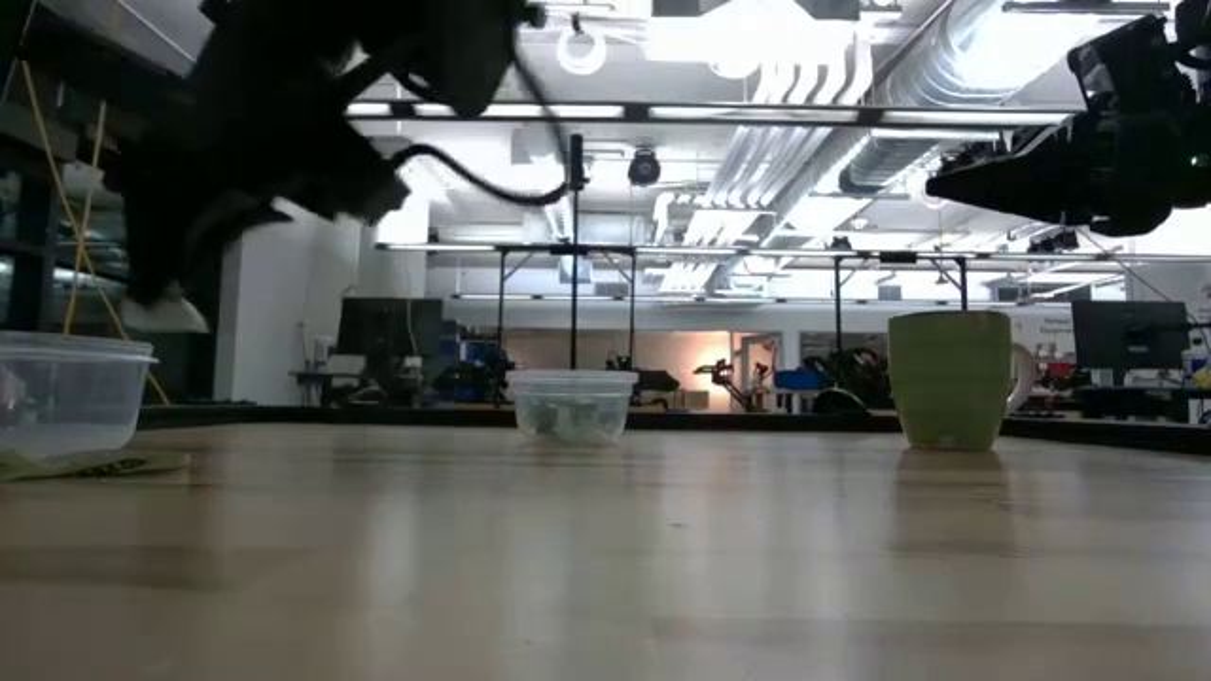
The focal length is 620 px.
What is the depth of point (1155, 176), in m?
0.316
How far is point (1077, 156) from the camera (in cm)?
37.0
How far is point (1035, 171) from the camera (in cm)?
39.6
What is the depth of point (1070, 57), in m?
0.401
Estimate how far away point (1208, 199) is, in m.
0.366
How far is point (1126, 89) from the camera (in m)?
0.363
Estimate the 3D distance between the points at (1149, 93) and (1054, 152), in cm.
5.3
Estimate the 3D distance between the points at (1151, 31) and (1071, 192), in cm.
9.0
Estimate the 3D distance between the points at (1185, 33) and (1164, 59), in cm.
1.4
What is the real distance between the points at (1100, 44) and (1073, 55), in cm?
3.6
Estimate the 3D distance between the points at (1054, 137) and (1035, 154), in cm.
1.4
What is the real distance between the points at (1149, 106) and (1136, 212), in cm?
8.8
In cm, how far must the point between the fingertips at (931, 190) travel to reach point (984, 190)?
3.2
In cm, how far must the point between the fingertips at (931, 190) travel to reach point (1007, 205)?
4.7
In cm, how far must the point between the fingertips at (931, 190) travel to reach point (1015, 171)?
4.9
